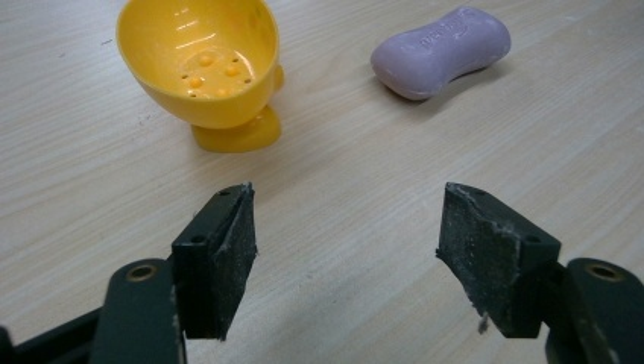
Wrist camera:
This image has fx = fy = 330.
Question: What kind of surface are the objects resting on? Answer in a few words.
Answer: A light wood-grain tabletop

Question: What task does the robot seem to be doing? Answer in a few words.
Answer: Putting soap in a dish

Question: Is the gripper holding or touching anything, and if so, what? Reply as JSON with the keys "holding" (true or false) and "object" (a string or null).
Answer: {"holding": false, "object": null}

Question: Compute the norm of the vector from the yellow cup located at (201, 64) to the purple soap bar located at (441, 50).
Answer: 14.0 cm

